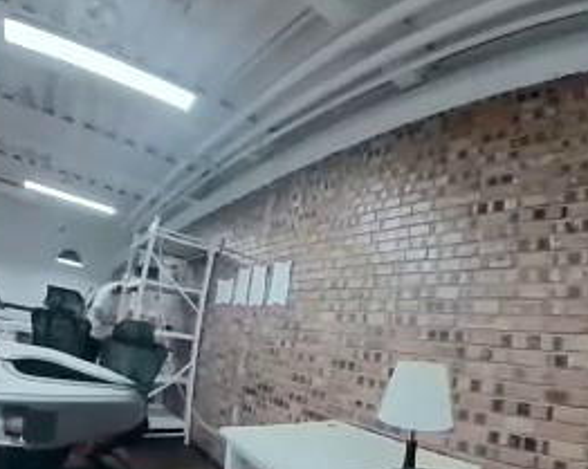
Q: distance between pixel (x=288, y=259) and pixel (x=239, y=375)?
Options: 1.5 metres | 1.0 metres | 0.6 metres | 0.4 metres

1.0 metres

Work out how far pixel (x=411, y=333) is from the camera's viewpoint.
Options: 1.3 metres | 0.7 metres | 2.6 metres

1.3 metres

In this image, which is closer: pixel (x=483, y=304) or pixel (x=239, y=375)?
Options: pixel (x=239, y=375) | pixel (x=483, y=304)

pixel (x=483, y=304)

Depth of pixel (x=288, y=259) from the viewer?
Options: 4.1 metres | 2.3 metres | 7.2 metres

2.3 metres

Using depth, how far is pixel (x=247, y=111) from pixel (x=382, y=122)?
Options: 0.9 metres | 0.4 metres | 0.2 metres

0.9 metres

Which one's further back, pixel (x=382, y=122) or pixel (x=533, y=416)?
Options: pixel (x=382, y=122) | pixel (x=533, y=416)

pixel (x=382, y=122)

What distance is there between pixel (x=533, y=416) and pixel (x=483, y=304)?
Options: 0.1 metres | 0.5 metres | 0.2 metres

0.5 metres

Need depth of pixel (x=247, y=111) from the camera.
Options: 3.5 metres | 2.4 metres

2.4 metres

